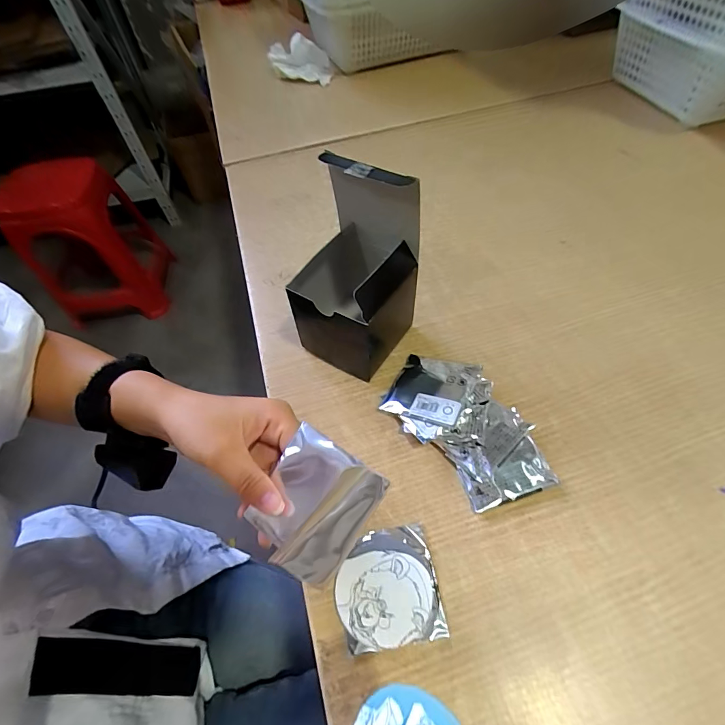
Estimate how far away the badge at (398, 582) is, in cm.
25.7
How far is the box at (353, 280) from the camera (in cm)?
31.9
